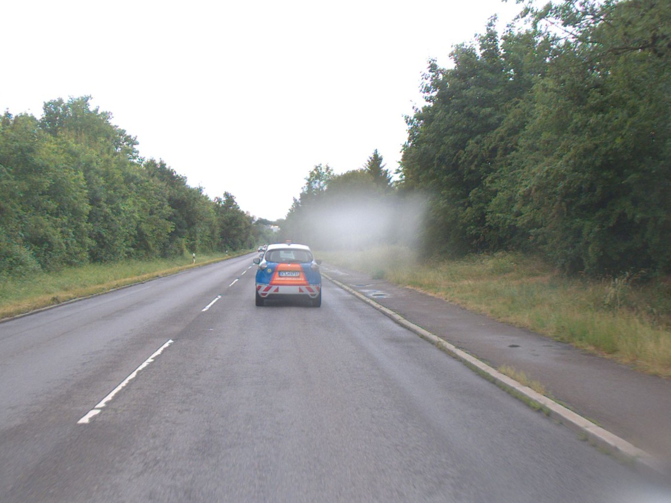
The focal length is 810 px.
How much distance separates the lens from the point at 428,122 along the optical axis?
119 ft

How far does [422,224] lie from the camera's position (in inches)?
1423

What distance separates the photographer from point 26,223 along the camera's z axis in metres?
36.0

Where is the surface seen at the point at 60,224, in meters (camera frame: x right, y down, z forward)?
(-13.48, -1.28, 39.00)

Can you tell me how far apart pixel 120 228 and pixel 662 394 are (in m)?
48.1

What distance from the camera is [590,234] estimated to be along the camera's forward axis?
842 inches

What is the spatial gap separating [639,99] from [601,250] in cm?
377

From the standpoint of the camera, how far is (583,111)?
2146 cm

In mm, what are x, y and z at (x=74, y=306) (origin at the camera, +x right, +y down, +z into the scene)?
(-7171, 1443, 21871)

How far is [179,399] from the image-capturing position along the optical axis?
7.85m

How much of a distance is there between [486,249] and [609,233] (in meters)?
14.5

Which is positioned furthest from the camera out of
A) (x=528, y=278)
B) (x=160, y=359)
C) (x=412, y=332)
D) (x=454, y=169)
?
(x=454, y=169)

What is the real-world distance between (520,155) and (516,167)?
210 cm

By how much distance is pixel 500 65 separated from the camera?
3420cm

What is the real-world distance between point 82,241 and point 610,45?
35184mm

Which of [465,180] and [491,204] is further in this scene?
[465,180]

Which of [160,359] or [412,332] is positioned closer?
[160,359]

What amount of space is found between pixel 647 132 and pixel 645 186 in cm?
164

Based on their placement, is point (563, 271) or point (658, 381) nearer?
point (658, 381)

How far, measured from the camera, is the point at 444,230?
116ft

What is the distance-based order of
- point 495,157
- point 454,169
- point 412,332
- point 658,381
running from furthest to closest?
point 454,169 > point 495,157 > point 412,332 > point 658,381

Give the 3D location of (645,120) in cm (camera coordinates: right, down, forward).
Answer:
(775, -313, 2071)

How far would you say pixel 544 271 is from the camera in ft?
86.3
